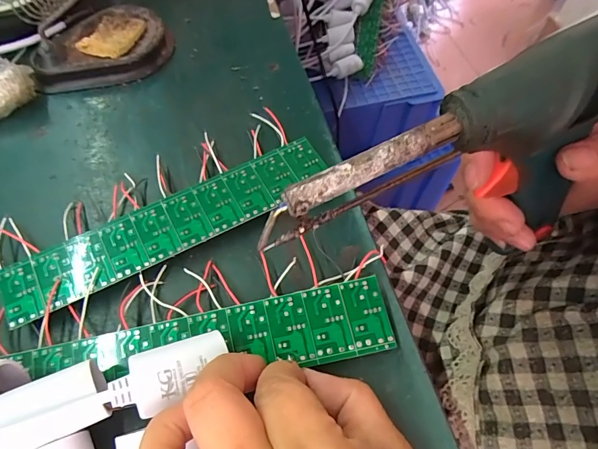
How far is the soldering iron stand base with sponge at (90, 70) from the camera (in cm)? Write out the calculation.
Edges: (34, 75), (171, 34)
Physical size ≈ 11.4 cm
Size in pixels = √((171 - 34)² + (75 - 34)²) = 143 px
Focal length ≈ 390 px
Distance from the camera = focal length × physical size / size in pixels = 390 × 11.4 / 143 = 31.1 cm
